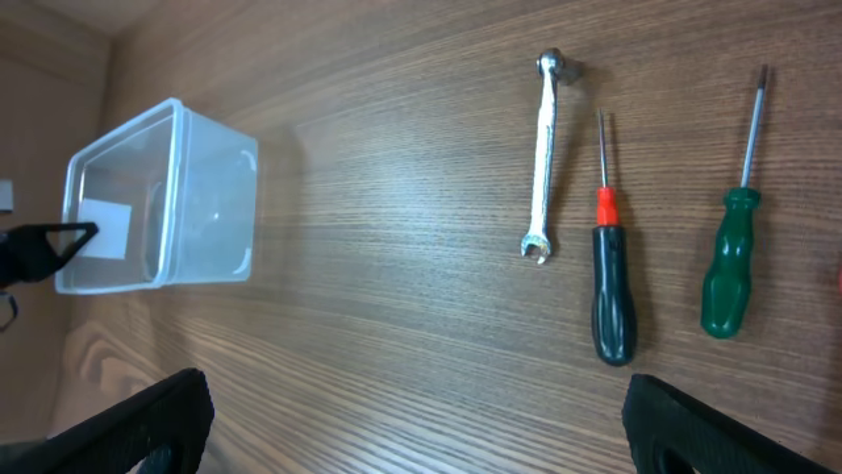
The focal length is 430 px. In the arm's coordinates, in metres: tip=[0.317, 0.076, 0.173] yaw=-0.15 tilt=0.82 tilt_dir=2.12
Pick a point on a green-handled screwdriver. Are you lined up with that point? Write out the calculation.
Green-handled screwdriver: pixel (730, 250)
Where the gripper would land if it went straight down: (594, 341)
Error right in the picture ~ 0.065 m
Error up in the picture ~ 0.045 m
Picture right, in the arm's axes = (cos(yaw), sin(yaw)) = (cos(-0.15), sin(-0.15)) = (0.989, -0.149)
Picture up, in the arm's axes = (-sin(yaw), cos(yaw)) = (0.149, 0.989)
Move = error right * picture right + error up * picture up = 0.065 * (0.989, -0.149) + 0.045 * (0.149, 0.989) = (0.071, 0.035) m
New position = tip + move = (0.317, 0.076) + (0.071, 0.035) = (0.388, 0.111) m
Length of the move = sqrt(0.071**2 + 0.035**2) = 0.079 m
Lined up (within 0.02 m)? 0.079 >= 0.02, so no
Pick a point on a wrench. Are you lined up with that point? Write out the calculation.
Wrench: pixel (545, 156)
Where the gripper would land if it went straight down: (594, 341)
Error right in the picture ~ -0.022 m
Error up in the picture ~ 0.110 m
Picture right, in the arm's axes = (cos(yaw), sin(yaw)) = (cos(-0.15), sin(-0.15)) = (0.989, -0.149)
Picture up, in the arm's axes = (-sin(yaw), cos(yaw)) = (0.149, 0.989)
Move = error right * picture right + error up * picture up = -0.022 * (0.989, -0.149) + 0.110 * (0.149, 0.989) = (-0.005, 0.112) m
New position = tip + move = (0.317, 0.076) + (-0.005, 0.112) = (0.312, 0.188) m
Length of the move = sqrt((-0.005)**2 + 0.112**2) = 0.112 m
Lined up (within 0.02 m)? 0.112 >= 0.02, so no
